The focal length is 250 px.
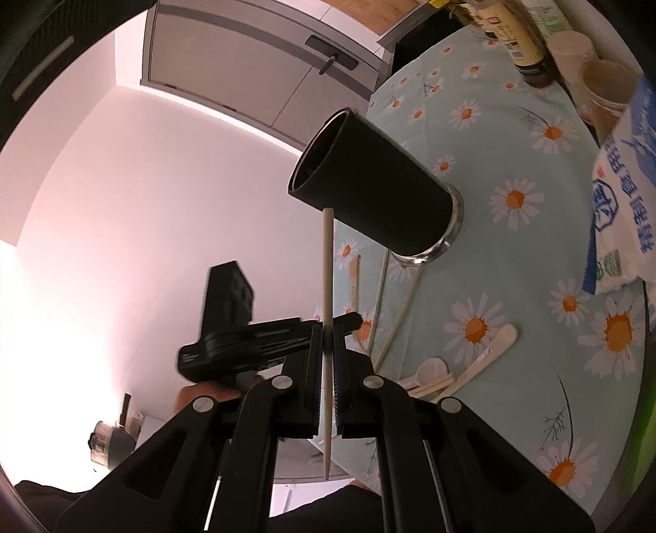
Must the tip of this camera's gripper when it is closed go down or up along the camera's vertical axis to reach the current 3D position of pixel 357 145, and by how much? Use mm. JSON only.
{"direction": "up", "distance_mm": 141}

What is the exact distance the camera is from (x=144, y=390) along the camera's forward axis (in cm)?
108.8

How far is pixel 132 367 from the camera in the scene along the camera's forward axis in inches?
42.02

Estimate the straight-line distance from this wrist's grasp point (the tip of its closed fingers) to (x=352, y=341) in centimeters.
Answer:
22.0

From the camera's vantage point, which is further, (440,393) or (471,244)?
(471,244)

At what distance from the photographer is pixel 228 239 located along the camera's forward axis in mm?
1430

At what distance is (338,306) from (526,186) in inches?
12.48

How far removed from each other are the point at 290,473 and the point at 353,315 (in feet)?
4.286

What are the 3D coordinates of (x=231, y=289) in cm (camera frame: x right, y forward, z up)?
(-9.2, 23.5, -1.7)

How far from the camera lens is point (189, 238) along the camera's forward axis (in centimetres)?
130.6

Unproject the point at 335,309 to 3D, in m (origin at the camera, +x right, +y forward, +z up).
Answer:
(0.017, 0.401, -0.059)

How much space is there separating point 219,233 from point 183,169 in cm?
49.1

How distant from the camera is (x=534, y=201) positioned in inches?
6.61

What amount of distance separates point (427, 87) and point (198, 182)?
1.384 meters

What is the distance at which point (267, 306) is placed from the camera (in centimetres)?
153.1

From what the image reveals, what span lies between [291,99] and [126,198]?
1.151 m

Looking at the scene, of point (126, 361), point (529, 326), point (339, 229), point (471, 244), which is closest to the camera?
point (529, 326)

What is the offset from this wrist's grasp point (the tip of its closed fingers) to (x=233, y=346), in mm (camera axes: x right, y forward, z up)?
(-75, 59, -24)

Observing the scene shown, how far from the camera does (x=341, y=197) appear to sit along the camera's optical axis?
8.43 inches

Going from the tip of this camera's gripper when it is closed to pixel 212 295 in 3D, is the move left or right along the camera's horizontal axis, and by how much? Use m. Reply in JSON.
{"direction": "left", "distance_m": 0.111}

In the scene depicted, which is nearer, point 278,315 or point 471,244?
point 471,244

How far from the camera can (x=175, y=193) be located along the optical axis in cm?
126.4

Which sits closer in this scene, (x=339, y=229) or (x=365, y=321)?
(x=365, y=321)

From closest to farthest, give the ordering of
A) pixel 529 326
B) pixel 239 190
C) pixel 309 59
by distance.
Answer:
pixel 529 326
pixel 309 59
pixel 239 190

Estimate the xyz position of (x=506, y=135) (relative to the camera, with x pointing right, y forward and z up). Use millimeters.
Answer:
(215, 207, 162)

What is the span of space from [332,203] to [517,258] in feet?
0.584

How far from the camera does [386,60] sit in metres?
0.682
